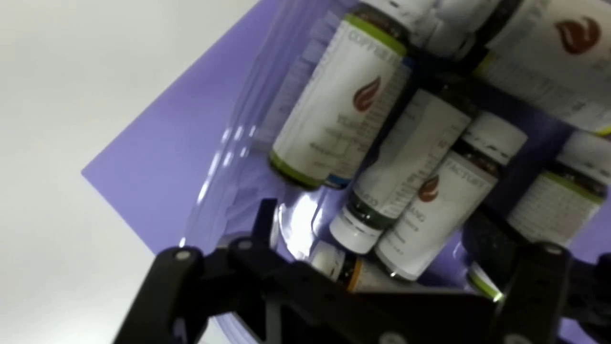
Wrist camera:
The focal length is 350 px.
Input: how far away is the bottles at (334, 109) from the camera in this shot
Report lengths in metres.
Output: 0.127
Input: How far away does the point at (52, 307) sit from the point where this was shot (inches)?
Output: 8.6
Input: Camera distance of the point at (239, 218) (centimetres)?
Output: 18.8
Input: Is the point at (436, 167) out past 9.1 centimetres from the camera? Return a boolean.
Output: True
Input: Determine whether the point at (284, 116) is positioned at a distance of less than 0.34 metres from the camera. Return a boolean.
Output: True
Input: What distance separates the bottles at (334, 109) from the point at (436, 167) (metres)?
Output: 0.049
